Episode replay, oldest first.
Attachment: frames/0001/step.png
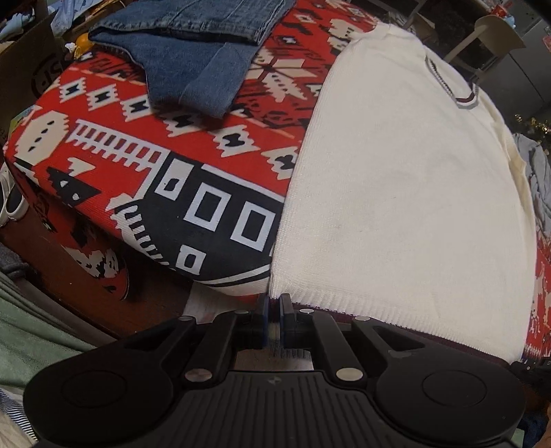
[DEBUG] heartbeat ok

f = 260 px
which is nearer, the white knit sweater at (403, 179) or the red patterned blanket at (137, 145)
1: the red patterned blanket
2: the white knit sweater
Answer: 1
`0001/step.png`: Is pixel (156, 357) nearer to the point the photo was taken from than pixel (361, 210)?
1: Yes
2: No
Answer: 1
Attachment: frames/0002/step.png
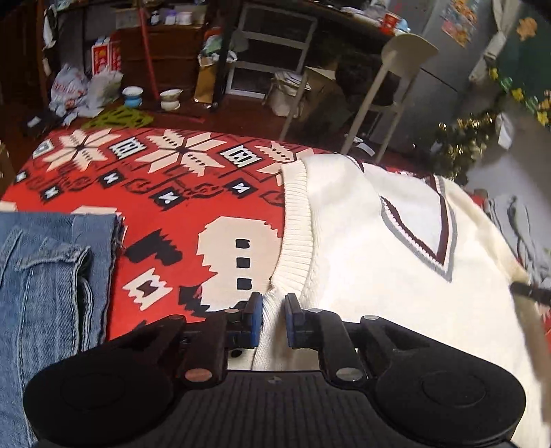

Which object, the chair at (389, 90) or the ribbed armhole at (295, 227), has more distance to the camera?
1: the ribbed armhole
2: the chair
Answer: 2
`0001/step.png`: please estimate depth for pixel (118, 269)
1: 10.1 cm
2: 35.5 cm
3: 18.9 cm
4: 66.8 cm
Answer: 2
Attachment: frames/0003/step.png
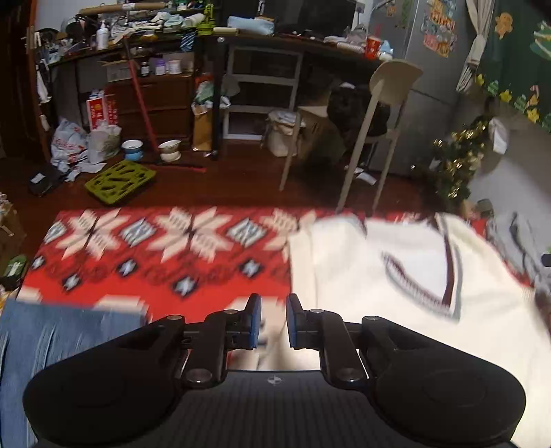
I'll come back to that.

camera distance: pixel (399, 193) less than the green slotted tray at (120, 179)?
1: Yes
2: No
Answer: 2
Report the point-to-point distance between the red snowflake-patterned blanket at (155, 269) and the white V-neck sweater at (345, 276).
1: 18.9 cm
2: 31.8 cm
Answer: 1
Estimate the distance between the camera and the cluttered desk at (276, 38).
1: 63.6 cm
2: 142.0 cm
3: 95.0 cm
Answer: 3
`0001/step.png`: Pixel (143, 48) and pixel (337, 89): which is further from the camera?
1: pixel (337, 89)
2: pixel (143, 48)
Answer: 1
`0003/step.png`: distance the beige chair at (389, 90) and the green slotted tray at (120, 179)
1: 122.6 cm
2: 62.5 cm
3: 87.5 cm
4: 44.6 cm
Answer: 1
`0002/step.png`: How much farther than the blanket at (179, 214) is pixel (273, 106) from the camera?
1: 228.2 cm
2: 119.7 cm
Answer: 2
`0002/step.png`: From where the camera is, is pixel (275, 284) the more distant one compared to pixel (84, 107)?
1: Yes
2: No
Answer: 2
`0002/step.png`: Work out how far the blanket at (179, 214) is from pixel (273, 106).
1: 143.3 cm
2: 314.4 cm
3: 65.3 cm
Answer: 1
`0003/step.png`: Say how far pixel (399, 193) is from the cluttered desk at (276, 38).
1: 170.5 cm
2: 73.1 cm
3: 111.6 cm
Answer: 3
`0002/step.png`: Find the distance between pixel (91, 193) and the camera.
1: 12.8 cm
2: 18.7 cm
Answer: 2
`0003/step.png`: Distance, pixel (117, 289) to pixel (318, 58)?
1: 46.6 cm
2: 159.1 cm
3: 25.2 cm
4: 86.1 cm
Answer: 2
